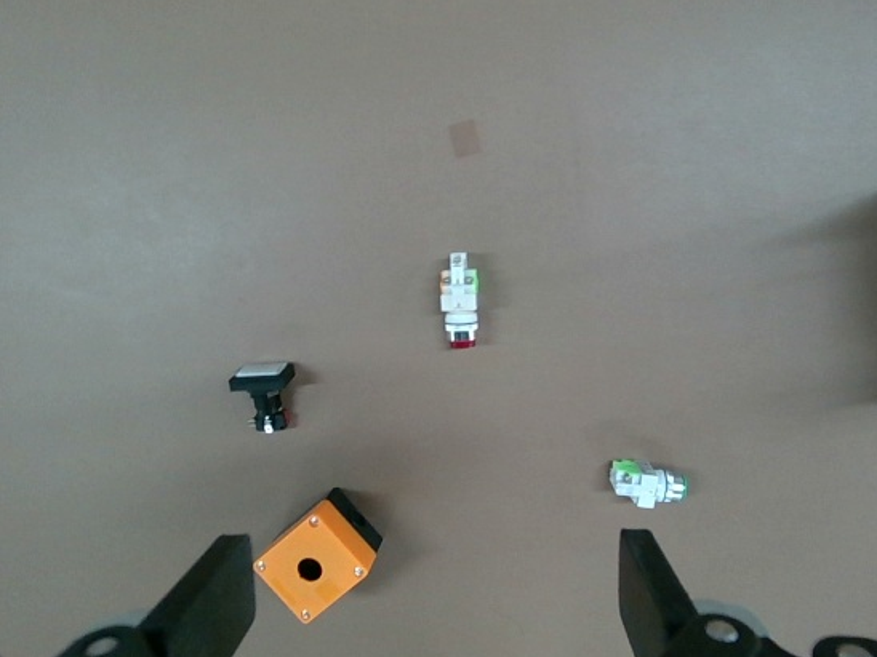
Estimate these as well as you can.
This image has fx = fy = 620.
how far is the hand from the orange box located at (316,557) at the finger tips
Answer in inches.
16.2 inches
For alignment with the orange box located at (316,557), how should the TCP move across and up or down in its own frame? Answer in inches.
5.1 inches to the left and 7.0 inches down
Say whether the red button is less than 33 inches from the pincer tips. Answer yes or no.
yes
